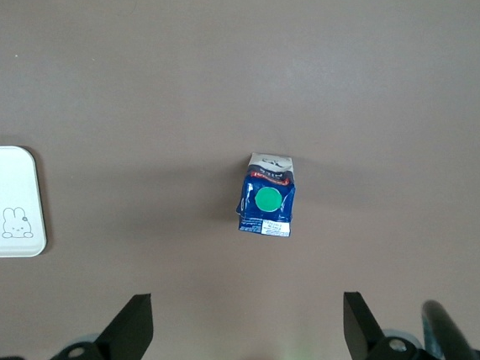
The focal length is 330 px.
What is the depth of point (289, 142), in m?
0.614
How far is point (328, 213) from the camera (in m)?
0.643
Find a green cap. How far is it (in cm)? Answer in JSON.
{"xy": [268, 198], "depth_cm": 42.3}
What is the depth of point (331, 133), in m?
0.612
